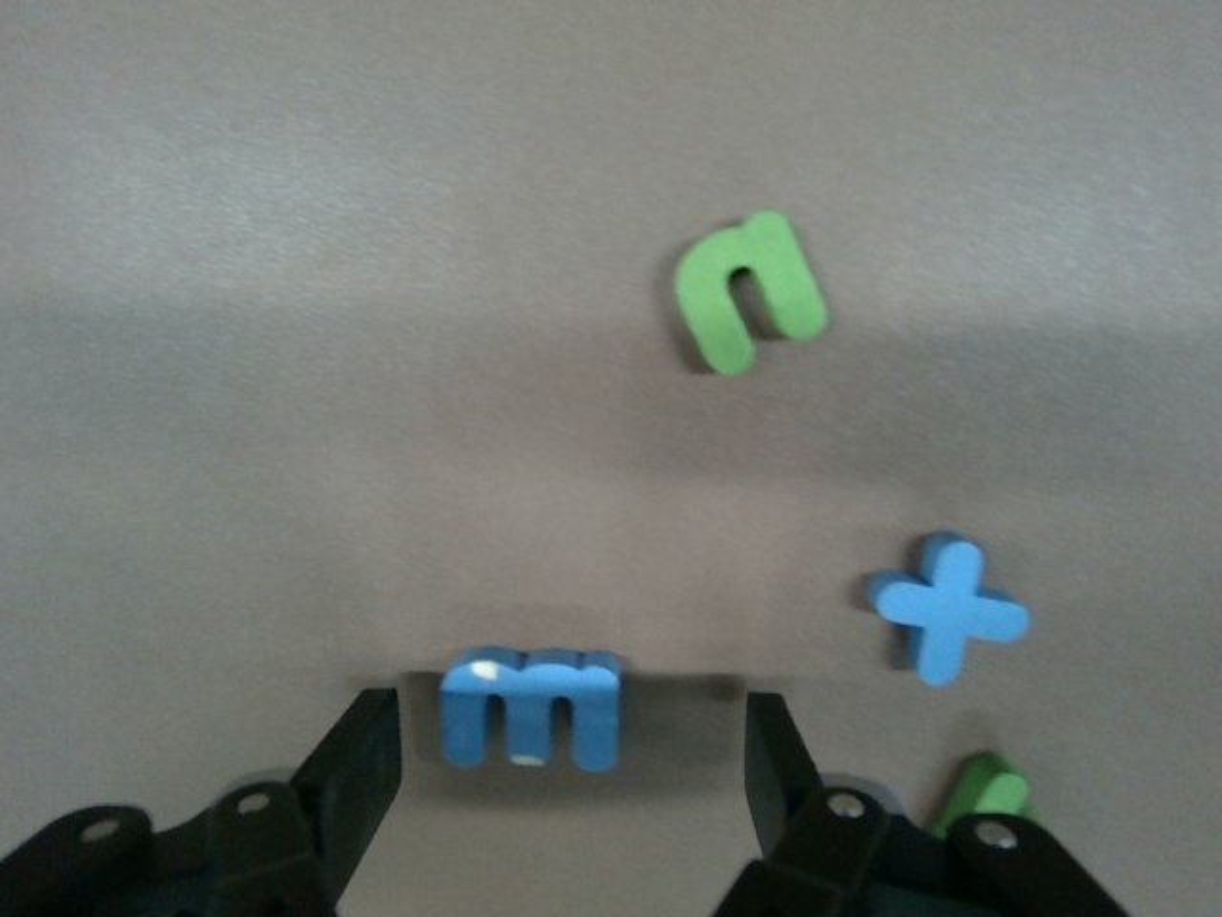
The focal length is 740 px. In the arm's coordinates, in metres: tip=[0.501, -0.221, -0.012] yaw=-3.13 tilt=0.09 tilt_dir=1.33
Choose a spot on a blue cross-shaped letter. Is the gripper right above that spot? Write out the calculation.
Blue cross-shaped letter: at (948, 610)
Where the gripper would land: (570, 746)
Gap right in the picture ≈ 0.076 m
Gap up in the picture ≈ 0.035 m
Picture right, in the arm's axes = (cos(yaw), sin(yaw)) = (cos(-3.13), sin(-3.13)) = (-1.000, -0.012)
Picture up, in the arm's axes = (-sin(yaw), cos(yaw)) = (0.012, -1.000)
Move = gap right × picture right + gap up × picture up = 0.076 × (-1.000, -0.012) + 0.035 × (0.012, -1.000) = (-0.076, -0.036) m
New position = tip + move = (0.501, -0.221) + (-0.076, -0.036) = (0.425, -0.257) m
Distance to move = √((-0.076)² + (-0.036)²) = 0.084 m
Lined up (within 0.02 m)? 0.084 ≥ 0.02, so no
